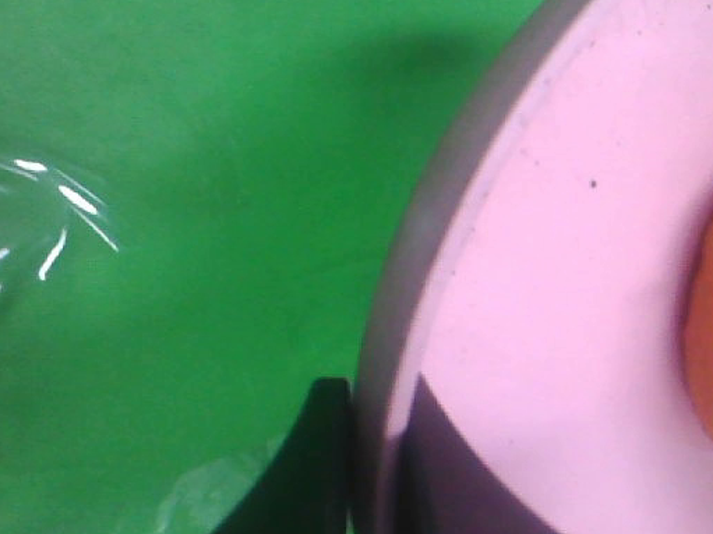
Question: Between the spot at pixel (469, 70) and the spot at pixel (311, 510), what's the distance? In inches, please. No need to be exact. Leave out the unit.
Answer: 8

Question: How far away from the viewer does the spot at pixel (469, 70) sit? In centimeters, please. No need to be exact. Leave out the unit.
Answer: 26

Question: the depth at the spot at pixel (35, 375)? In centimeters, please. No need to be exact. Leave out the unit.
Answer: 20

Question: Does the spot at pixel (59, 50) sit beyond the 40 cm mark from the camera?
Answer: nope

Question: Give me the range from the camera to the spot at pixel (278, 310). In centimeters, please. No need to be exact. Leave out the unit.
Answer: 24

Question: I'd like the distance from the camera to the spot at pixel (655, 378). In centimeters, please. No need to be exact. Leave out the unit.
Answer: 16

